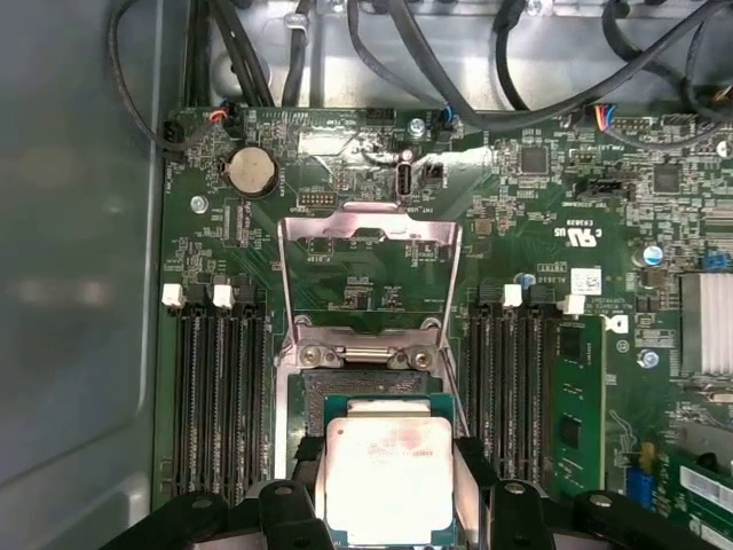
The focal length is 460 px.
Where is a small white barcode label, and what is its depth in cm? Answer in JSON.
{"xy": [586, 279], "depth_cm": 19.5}
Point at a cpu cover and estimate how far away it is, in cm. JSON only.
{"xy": [369, 229], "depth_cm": 19.5}
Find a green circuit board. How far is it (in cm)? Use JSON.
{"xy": [504, 229], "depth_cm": 19.6}
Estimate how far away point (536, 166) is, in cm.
19.8
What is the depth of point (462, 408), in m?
0.19
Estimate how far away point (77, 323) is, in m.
0.15
